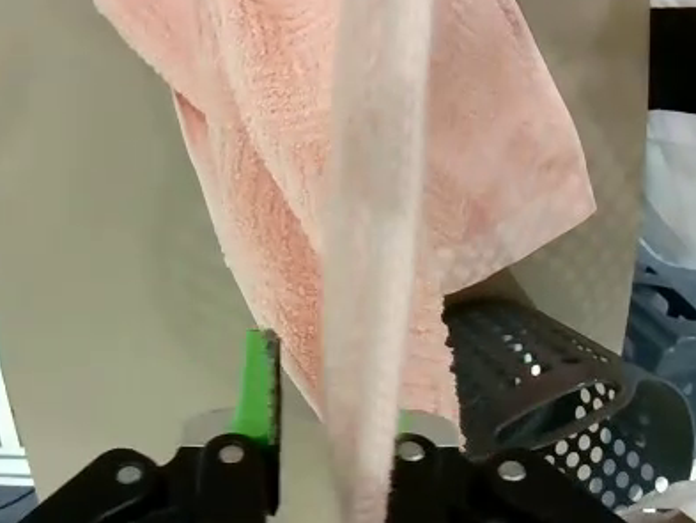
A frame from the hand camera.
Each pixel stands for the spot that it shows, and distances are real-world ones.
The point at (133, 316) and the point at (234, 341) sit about 0.09 m from each other.
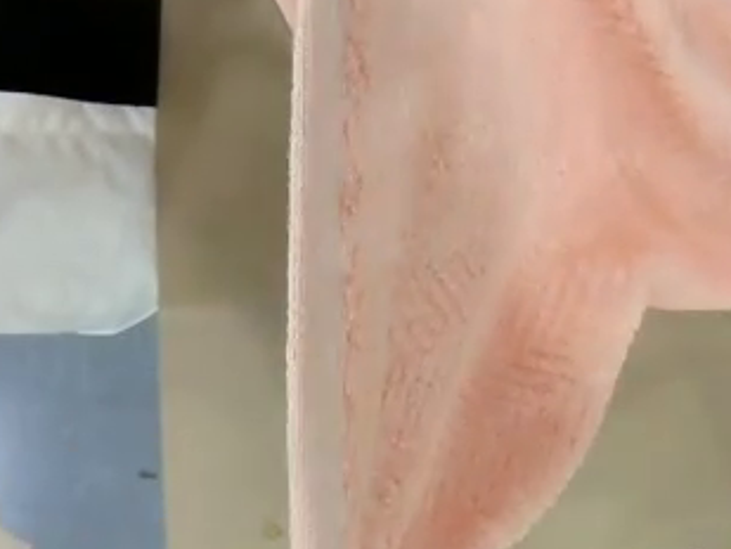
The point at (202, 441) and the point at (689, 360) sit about 0.38 m from each other.
